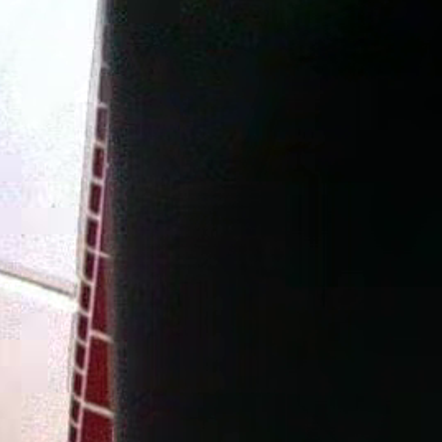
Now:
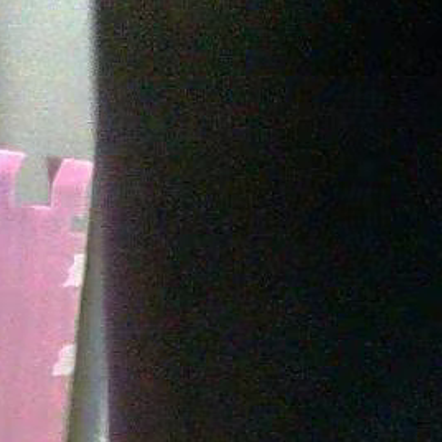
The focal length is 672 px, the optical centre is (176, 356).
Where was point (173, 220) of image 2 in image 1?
moved
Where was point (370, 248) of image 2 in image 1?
moved
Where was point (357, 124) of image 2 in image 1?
moved
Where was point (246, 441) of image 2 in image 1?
moved
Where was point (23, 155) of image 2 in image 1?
out of view
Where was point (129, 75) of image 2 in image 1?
moved
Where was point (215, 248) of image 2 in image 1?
moved
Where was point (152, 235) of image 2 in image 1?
moved
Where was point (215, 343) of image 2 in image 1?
moved
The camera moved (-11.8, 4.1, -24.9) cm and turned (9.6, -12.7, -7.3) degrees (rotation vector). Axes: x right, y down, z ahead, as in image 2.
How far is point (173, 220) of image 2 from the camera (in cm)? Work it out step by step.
Match in image 1: it moved, so can't triangulate
Depth: about 6.2 cm
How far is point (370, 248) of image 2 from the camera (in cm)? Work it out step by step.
Match in image 1: it moved, so can't triangulate
Depth: about 6.1 cm
